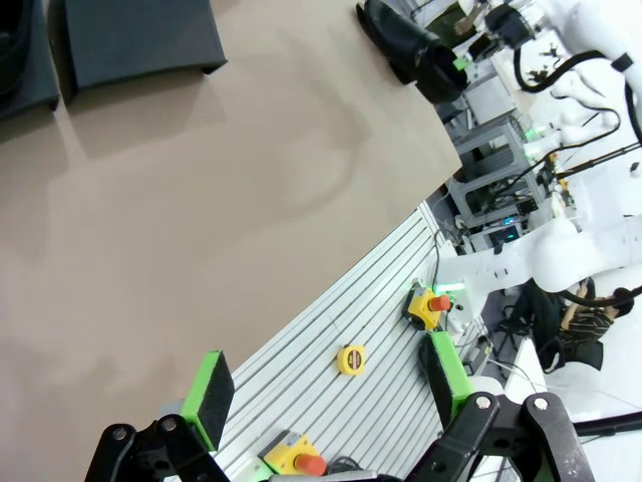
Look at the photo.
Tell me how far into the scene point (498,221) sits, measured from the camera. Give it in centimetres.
Roughly 265.5 centimetres

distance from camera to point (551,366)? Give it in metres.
Roughly 2.383 metres

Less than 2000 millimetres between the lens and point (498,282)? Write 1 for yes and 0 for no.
1

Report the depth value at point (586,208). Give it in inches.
Roughly 112.3 inches

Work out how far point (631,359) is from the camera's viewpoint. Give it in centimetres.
Roughly 203.3 centimetres

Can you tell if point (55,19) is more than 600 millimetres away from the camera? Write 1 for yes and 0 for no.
0

